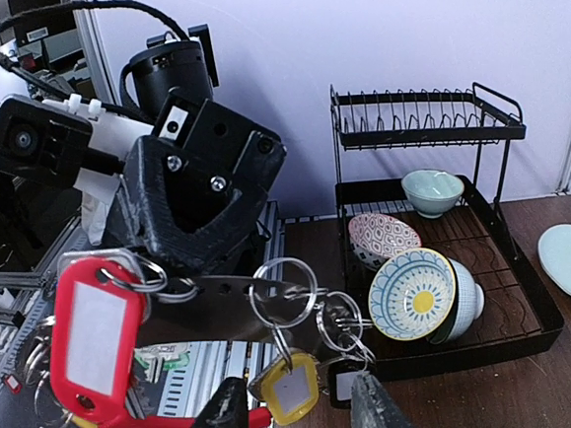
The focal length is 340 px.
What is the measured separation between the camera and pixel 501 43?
0.488 metres

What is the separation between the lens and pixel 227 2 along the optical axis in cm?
48.4

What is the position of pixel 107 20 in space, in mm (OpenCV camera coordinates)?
(-334, -361, 494)

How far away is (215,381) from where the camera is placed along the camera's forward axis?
402mm

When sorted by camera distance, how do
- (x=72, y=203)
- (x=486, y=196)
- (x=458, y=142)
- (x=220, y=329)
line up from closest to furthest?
(x=220, y=329) < (x=458, y=142) < (x=486, y=196) < (x=72, y=203)

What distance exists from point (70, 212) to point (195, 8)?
2526mm

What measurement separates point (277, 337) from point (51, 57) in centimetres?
481.0

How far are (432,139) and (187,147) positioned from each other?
0.330m

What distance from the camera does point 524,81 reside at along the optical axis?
523mm

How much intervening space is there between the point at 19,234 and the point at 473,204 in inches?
100.98

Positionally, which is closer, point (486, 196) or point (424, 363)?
point (424, 363)

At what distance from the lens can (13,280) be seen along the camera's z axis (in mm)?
598

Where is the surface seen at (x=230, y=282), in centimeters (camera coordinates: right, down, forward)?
(-1.5, 1.9, 8.9)

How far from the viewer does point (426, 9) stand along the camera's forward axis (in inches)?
18.57

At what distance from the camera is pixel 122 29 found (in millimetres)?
506

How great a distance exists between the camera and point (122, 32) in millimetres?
509

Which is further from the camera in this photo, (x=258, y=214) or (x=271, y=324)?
(x=258, y=214)

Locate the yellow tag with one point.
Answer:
[289, 388]
